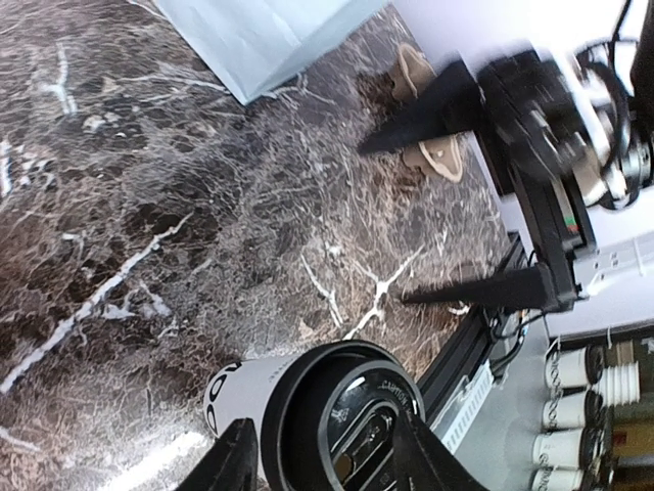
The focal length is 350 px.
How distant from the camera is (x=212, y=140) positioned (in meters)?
0.260

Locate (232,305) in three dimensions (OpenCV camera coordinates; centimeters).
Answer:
(-6.0, 4.1, 24.0)

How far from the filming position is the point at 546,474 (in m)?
0.497

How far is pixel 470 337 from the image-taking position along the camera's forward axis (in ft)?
1.440

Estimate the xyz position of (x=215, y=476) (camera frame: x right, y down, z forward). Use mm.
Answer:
(-22, 49, 61)

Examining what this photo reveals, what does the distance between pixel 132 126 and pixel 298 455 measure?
0.760ft

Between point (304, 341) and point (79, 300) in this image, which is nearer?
point (79, 300)

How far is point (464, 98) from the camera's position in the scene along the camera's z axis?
0.519 ft

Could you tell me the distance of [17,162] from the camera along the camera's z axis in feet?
0.526

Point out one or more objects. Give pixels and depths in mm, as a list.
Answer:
- cup (307, 409): 121 mm

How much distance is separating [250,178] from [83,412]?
209 millimetres

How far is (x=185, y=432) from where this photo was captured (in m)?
0.194

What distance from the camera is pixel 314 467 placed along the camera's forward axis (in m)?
0.110

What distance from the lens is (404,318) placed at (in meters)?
0.356

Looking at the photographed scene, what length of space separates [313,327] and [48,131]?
248 mm

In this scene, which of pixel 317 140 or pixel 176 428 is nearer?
pixel 176 428

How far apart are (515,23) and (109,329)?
2.551 ft

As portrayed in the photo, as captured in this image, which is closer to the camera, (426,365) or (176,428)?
(176,428)
